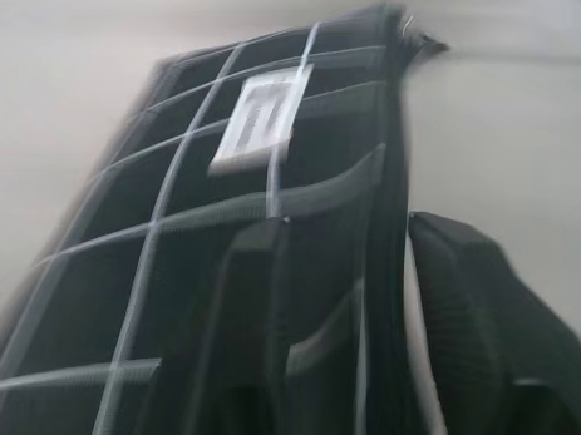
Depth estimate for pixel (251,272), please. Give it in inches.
I'd estimate 3 in.

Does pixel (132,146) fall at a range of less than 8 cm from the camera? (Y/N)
N.

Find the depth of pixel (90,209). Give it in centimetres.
About 17 cm from the camera.

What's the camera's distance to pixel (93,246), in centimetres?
Close to 15 cm.

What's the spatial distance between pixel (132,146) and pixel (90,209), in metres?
Approximately 0.04 m.

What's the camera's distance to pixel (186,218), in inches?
That's 5 in.

